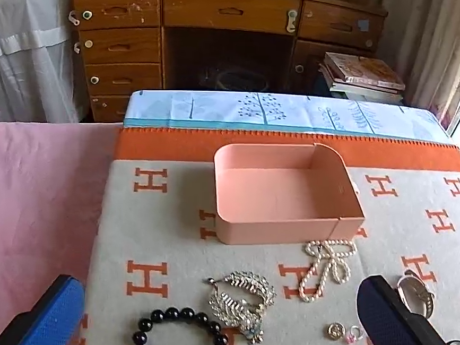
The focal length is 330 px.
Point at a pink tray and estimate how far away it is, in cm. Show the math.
Pixel: (276, 193)
Endpoints: (216, 195), (354, 190)
Apparent size = sqrt((354 - 216)^2 + (195 - 190)^2) = 138 px
Physical size: about 18.1 cm
Depth = focal length * physical size / apparent size = 330 * 18.1 / 138 = 43.3 cm
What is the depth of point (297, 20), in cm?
104.0
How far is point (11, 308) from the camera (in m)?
0.42
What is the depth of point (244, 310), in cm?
32.7
